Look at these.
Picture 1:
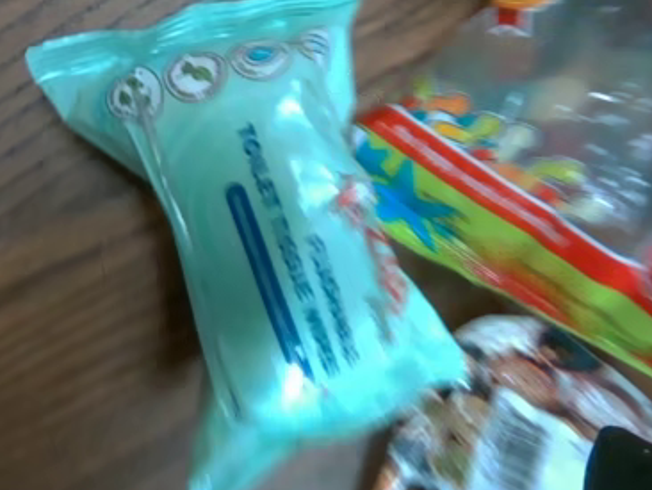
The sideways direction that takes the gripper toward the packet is left.
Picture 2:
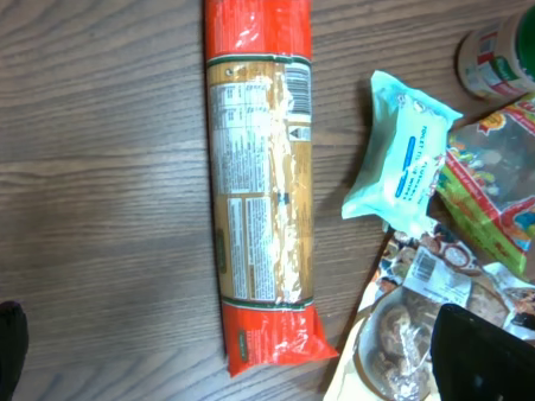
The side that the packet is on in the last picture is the right.
